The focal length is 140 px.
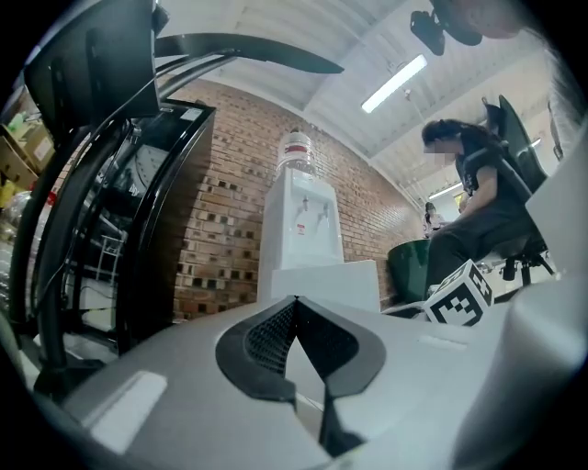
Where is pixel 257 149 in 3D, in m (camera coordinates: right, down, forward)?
(-0.312, -0.689, 1.017)

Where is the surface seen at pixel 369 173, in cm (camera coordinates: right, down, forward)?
(130.3, -105.5, 216.3)

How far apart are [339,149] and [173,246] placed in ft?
7.254

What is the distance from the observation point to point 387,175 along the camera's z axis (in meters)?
2.770

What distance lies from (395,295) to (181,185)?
224.1cm

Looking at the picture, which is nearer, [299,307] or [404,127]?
[299,307]

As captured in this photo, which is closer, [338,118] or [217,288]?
[217,288]

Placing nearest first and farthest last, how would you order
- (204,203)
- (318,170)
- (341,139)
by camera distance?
(204,203) → (318,170) → (341,139)

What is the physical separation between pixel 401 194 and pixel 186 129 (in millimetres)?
4335

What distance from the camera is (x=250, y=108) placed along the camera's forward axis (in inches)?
44.74

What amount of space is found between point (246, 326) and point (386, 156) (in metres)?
3.440

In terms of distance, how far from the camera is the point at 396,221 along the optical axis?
2.177 metres

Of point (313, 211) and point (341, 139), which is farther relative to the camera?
point (341, 139)

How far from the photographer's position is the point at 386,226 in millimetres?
1855

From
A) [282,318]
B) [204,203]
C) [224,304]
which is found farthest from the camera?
[204,203]

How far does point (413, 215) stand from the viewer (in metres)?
3.326

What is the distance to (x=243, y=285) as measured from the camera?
687mm

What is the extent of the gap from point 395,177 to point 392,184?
12.19 inches

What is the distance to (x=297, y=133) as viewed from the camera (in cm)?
79.7

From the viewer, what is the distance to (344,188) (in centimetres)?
151.6

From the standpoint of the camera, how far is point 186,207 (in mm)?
523

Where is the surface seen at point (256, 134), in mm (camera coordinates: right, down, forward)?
(-348, -882, 1065)

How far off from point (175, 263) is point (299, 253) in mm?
557
